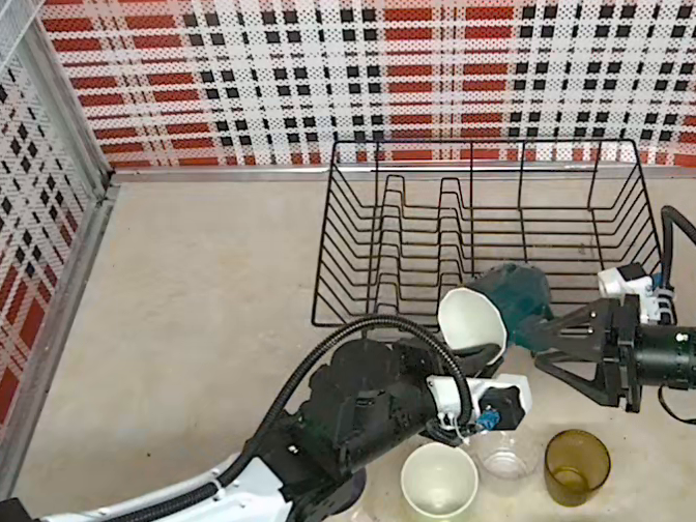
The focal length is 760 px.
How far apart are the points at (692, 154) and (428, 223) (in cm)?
47.9
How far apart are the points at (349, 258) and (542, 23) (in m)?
0.433
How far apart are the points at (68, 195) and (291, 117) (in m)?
0.375
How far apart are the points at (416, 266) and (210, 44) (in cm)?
44.0
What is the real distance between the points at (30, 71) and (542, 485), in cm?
88.8
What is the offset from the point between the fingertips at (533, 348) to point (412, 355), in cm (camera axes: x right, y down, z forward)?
-11.9, 0.3, -2.9
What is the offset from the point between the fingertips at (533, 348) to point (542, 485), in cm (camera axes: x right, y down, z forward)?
2.9, 17.9, 13.9
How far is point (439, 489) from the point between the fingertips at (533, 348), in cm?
24.6
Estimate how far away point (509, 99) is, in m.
1.205
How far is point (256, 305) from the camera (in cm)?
108.1
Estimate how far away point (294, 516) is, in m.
0.595
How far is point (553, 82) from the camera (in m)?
1.174
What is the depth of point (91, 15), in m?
1.048
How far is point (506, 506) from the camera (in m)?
0.888
